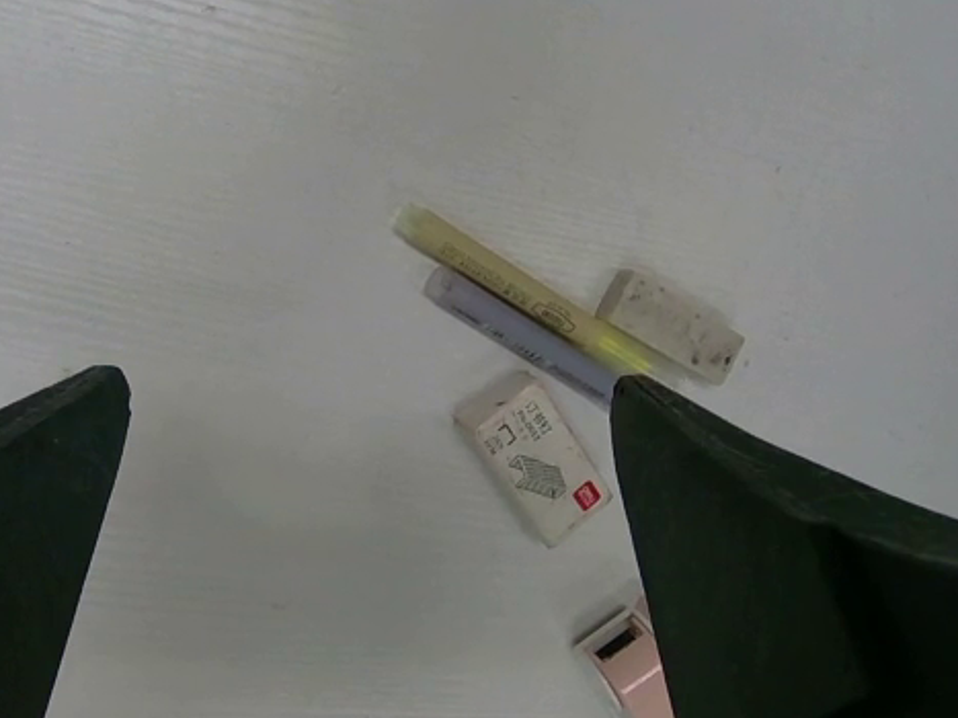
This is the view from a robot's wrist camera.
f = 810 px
(1) Looking at this photo, what's the depth of the white labelled eraser @ (513, 425) (cm)?
Solution: I'd say 26.6 centimetres.
(2) How far back from the lens is the yellow highlighter @ (435, 236) (cm)?
Solution: Approximately 26.0 centimetres.
(3) How wide should I open the fingers to get around the white labelled eraser @ (513, 425) (cm)?
Solution: That'd be about 2.9 centimetres.
(4) Longest visible extent of the white labelled eraser @ (513, 425) (cm)?
Solution: Probably 5.6 centimetres.
